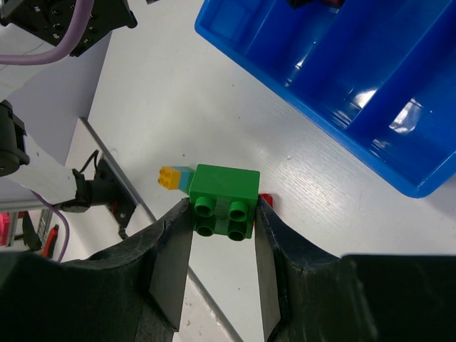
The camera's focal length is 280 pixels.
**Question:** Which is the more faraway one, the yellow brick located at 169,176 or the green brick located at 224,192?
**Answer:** the yellow brick

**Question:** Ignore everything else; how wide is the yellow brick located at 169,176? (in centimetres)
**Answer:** 3.5 cm

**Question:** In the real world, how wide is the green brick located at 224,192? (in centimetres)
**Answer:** 3.1 cm

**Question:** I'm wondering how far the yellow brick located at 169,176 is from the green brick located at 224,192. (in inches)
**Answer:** 13.7 in

